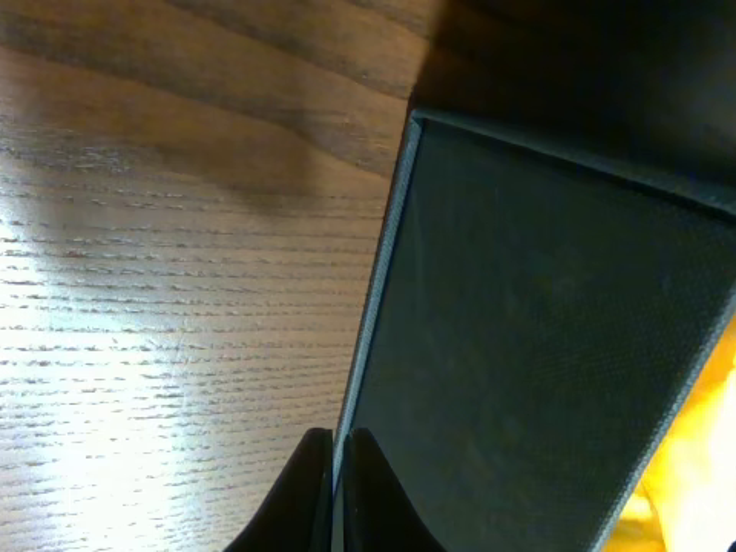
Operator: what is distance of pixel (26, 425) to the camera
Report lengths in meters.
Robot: 0.114m
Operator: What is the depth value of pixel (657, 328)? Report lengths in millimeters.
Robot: 80mm
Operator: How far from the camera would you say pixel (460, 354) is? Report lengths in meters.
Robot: 0.114m
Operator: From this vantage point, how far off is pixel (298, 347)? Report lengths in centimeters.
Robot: 14.1cm
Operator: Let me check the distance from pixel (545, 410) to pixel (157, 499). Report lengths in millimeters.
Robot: 113mm
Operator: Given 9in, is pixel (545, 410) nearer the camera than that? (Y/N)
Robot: Y
